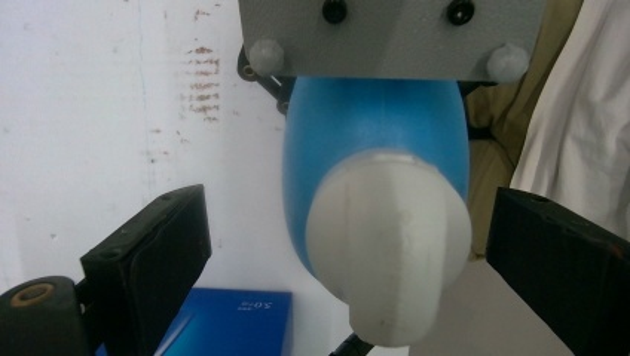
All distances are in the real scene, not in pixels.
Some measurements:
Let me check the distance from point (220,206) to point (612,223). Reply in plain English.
approx 442 mm
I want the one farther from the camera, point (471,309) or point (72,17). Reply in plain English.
Point (471,309) lies farther out.
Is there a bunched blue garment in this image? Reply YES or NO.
NO
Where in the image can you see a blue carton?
(223,324)
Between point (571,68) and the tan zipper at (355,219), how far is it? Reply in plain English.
This image doesn't seem to have a tan zipper in it.
